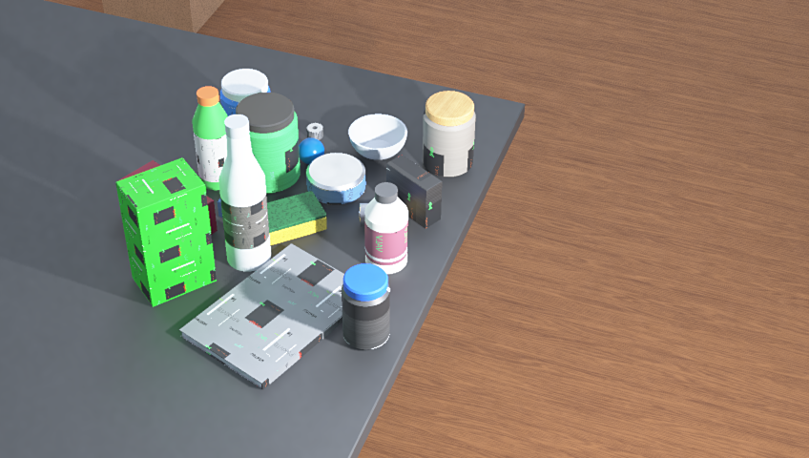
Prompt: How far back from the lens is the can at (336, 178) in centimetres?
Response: Approx. 190 cm

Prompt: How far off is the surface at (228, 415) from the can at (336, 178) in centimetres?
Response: Approx. 43 cm

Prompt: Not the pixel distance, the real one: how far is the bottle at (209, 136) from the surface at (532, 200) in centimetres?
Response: Approx. 116 cm

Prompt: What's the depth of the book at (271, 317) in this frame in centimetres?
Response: Approx. 172 cm

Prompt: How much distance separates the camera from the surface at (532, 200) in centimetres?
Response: Approx. 288 cm

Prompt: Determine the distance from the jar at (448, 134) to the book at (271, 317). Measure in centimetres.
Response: Approx. 39 cm

